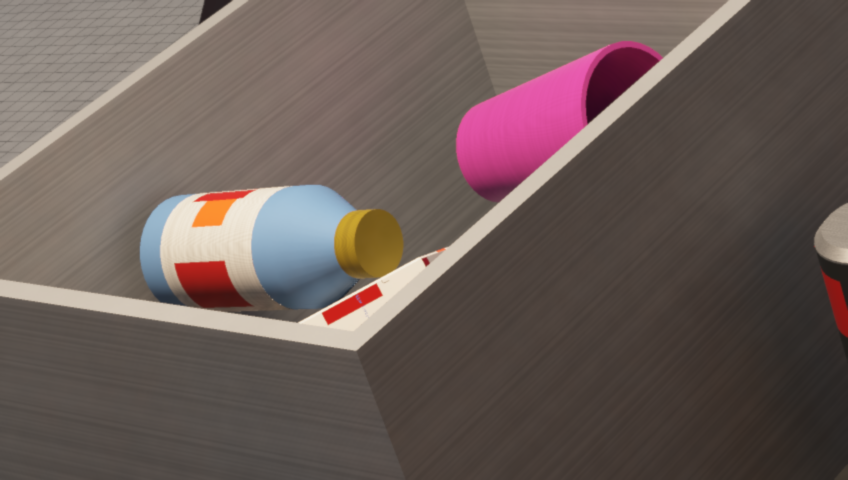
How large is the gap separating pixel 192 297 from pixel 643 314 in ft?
0.823

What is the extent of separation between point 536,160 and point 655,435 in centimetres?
24.8

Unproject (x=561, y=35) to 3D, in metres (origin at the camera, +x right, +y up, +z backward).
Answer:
(0.071, 0.106, -1.311)

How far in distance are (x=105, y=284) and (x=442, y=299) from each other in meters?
0.304

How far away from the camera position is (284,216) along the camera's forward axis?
111.3 centimetres

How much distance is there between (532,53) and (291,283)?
274mm

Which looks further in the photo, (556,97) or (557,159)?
(556,97)

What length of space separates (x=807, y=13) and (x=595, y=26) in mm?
234

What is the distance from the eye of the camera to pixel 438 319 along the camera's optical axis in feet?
2.996

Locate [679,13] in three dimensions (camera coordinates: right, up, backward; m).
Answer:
(0.126, 0.112, -1.250)

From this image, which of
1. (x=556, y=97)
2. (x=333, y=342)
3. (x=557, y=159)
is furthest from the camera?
(x=556, y=97)

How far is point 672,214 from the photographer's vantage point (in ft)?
3.318

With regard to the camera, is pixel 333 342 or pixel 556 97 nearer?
pixel 333 342

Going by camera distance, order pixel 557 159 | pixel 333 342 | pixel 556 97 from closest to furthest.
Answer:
pixel 333 342 < pixel 557 159 < pixel 556 97

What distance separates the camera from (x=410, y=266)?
3.572 ft

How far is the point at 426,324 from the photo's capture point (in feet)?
2.981

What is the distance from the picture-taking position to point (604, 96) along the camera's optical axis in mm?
1268

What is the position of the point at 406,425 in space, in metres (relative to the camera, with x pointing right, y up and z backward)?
(-0.006, -0.066, -0.905)

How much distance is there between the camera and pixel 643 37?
1274 millimetres

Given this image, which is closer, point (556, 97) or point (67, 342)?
point (67, 342)

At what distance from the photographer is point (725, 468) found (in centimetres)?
105.3

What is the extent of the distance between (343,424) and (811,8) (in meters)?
0.300

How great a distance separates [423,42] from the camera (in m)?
1.322
